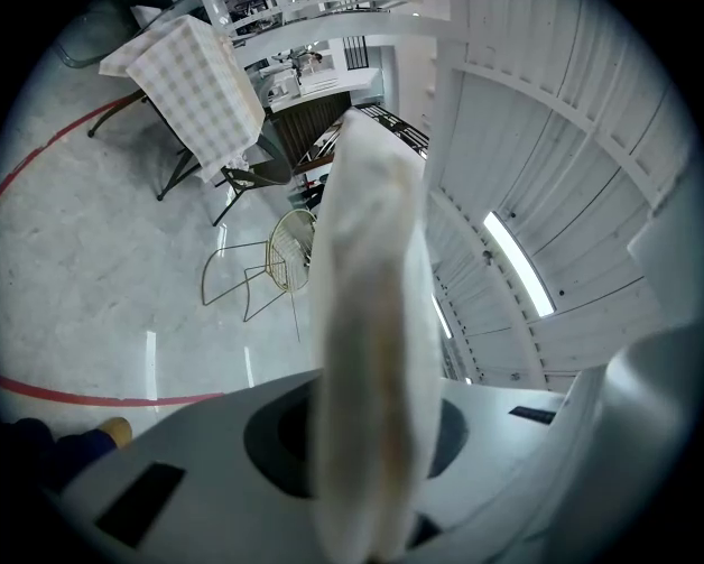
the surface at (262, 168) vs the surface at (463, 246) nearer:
The surface at (262, 168).
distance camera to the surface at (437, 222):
9.6 ft.
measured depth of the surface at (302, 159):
10.6 ft.
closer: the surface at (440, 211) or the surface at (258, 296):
The surface at (258, 296).
